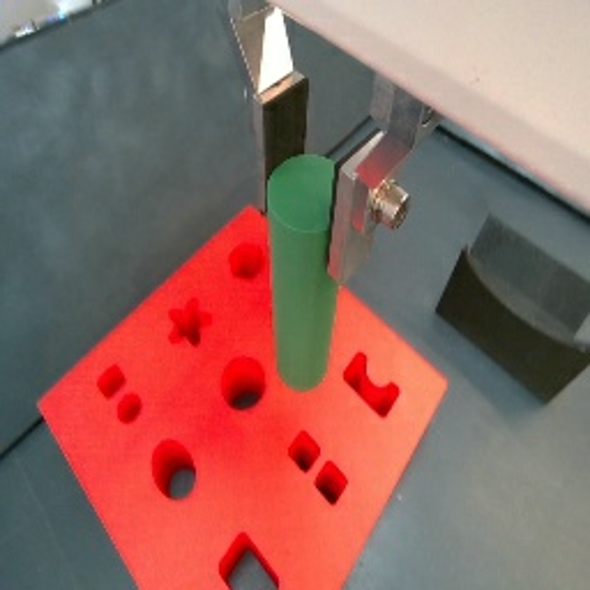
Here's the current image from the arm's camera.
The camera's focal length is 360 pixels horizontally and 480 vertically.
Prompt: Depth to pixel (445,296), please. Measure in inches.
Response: 14.3 inches

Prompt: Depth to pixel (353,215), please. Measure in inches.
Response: 4.6 inches

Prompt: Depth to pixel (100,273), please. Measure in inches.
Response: 13.5 inches

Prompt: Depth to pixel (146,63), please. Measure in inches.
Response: 14.1 inches

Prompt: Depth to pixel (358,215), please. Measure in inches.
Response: 4.5 inches

